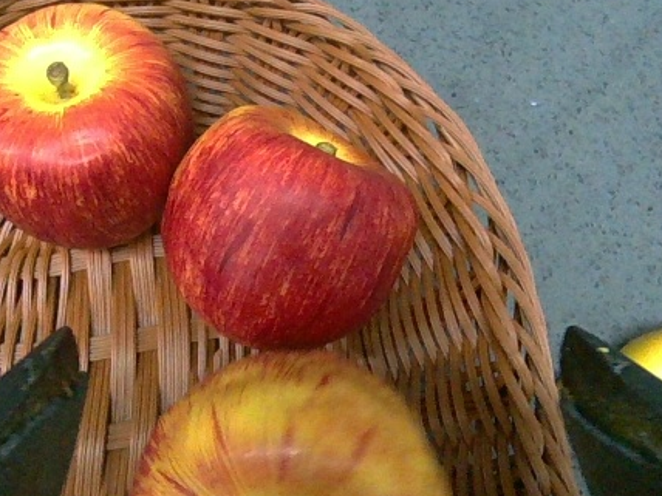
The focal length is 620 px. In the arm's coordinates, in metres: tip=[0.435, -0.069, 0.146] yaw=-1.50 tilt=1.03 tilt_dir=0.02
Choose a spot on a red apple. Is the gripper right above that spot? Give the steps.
Red apple: at (73, 116)
Where the gripper would land: (271, 396)
Error right in the image ≈ -0.054 m
Error up in the image ≈ 0.071 m
Image right, in the arm's axes = (cos(yaw), sin(yaw)) = (cos(-1.50), sin(-1.50)) = (0.071, -0.997)
Image up, in the arm's axes = (-sin(yaw), cos(yaw)) = (0.997, 0.071)
Move = error right · image right + error up · image up = -0.054 · (0.071, -0.997) + 0.071 · (0.997, 0.071) = (0.067, 0.059) m
Target = tip + move = (0.435, -0.069) + (0.067, 0.059) = (0.502, -0.010) m
Length of the move = √(0.067² + 0.059²) = 0.089 m
Lined up (within 0.02 m)? 0.089 ≥ 0.02, so no
